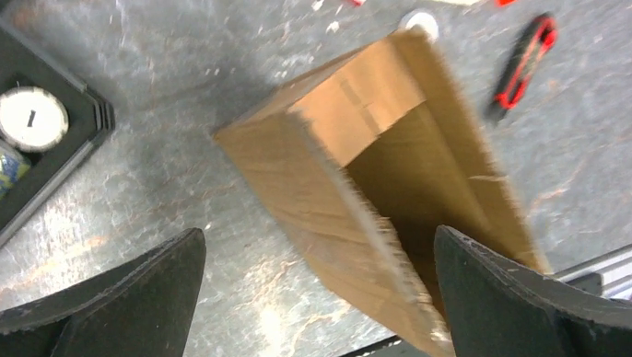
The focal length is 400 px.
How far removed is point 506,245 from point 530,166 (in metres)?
0.329

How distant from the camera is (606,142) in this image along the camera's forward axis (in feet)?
1.946

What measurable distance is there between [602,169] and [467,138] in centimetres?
52.3

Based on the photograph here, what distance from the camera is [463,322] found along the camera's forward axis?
116 millimetres

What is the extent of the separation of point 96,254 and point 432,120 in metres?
0.266

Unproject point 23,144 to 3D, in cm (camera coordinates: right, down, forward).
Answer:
(-18.5, -2.1, 25.4)

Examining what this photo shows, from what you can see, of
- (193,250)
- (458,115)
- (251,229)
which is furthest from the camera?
(251,229)

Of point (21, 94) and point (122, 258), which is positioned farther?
point (122, 258)

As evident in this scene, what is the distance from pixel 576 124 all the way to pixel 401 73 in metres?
0.471

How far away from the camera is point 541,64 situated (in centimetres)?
51.7

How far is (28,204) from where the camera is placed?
9.50 inches

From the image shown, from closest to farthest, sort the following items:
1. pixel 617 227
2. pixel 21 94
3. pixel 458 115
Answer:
pixel 458 115
pixel 21 94
pixel 617 227

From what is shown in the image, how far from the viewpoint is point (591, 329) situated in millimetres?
61

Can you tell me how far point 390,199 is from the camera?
1.085 ft

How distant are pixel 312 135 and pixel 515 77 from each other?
1.314 ft

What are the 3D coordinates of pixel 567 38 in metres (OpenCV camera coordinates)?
(0.344, -0.193, 0.538)

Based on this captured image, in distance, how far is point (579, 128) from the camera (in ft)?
1.845

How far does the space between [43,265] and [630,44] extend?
0.804m

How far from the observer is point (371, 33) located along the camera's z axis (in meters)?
0.403

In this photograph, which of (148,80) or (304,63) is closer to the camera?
(148,80)

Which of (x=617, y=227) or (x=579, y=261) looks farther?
(x=617, y=227)

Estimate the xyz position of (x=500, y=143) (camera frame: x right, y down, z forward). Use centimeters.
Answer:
(23.1, -4.4, 49.3)

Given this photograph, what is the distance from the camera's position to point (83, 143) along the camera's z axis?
251mm
